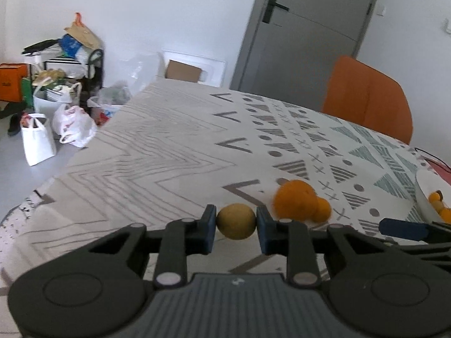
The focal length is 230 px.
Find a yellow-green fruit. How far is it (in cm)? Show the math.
Location: (235, 221)
Edge pixels: (236, 203), (236, 239)
Size in the image = 239 - 203 = 36 px
Actual size: about 2.2 cm
Distance = focal length * actual size / size in the image = 230 * 2.2 / 36 = 14.1 cm
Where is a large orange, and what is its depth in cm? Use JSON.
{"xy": [296, 200], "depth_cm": 20.2}
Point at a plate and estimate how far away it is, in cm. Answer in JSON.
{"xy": [428, 183], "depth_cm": 33.7}
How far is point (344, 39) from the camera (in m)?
1.497
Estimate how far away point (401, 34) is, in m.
1.078
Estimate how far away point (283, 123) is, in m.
0.406
